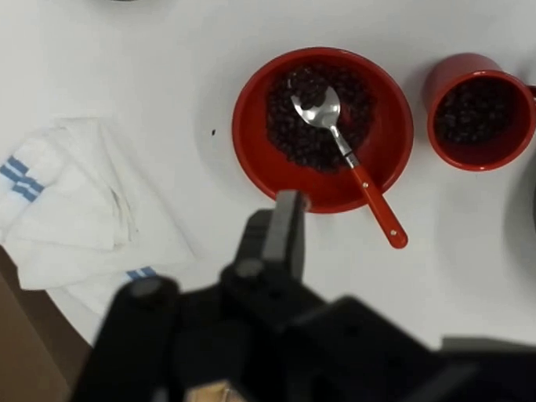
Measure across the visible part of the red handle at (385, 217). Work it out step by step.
Physical span ≈ 8.5 cm
Opposite edges: (356, 166), (403, 248)
Apparent span = √((403 − 356)² + (248 − 166)²) = 95 px
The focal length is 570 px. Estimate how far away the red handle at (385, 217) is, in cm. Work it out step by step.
Distance from the camera = focal length × physical span ÷ apparent span = 570 × 8.5 ÷ 95 = 51.0 cm
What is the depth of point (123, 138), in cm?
57.7
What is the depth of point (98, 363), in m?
0.088
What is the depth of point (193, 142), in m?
0.578
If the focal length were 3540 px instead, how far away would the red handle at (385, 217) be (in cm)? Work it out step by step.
Distance from the camera = focal length × physical span ÷ apparent span = 3540 × 8.5 ÷ 95 = 316.7 cm
